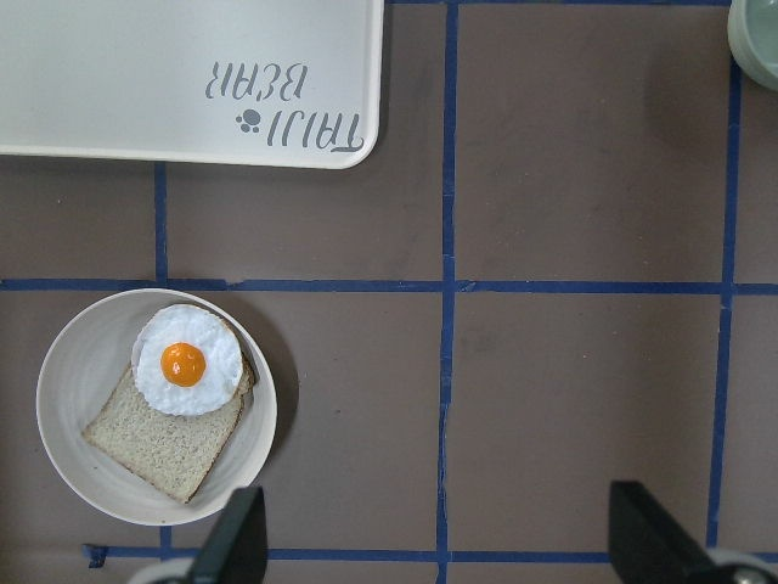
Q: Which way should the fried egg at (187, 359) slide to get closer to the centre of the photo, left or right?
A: right
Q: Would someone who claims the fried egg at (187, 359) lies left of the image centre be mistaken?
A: no
